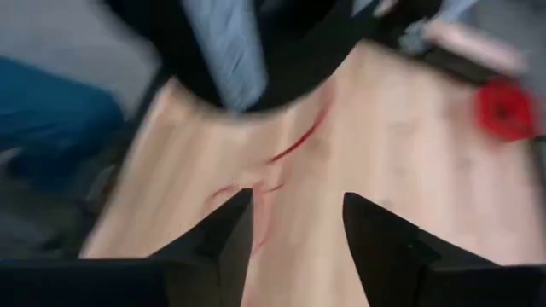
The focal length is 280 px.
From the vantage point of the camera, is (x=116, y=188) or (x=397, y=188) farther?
(x=397, y=188)

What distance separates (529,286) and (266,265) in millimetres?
334

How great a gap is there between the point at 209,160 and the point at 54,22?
4.216 ft

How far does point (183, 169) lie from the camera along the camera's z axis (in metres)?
0.360

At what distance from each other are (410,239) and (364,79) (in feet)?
1.626

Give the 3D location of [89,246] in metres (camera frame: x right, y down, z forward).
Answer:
(-0.203, 0.100, 0.300)

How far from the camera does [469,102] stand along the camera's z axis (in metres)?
0.578

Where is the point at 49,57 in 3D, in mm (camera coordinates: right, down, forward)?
(-906, -392, 1097)

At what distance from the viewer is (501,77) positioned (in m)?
0.582

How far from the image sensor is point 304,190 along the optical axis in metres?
0.397

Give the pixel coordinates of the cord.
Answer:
(294,145)

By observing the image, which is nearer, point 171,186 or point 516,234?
point 171,186

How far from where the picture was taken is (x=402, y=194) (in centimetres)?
44.4

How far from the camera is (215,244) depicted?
63mm

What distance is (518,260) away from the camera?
1.514 feet

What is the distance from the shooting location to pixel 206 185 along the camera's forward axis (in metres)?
0.360

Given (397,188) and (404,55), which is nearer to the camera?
(397,188)

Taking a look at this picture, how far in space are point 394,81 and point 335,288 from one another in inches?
15.59
